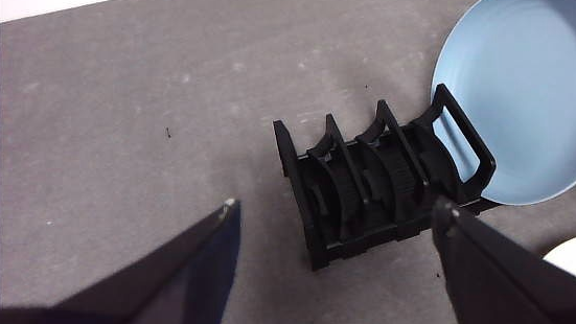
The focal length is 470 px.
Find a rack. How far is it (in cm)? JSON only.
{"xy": [383, 193], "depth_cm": 46.7}
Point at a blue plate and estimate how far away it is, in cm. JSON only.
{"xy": [531, 60], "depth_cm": 44.2}
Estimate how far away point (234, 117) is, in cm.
55.9
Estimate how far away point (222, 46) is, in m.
0.638
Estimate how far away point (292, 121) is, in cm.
55.2
